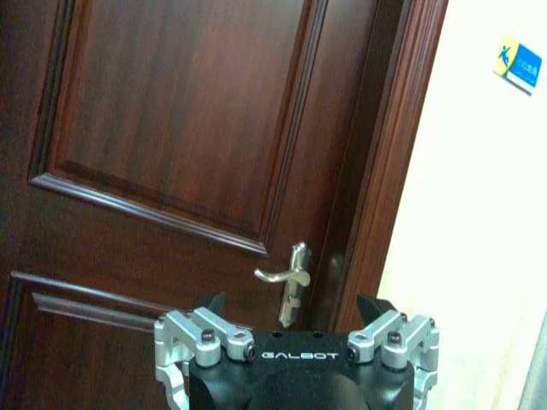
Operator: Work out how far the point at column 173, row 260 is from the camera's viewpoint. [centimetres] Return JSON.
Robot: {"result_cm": 52.6}
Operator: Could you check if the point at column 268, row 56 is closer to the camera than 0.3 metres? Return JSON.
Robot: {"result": false}
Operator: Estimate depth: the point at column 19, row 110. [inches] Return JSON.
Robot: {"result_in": 17.7}
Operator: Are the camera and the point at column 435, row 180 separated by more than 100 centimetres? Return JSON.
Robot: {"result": false}
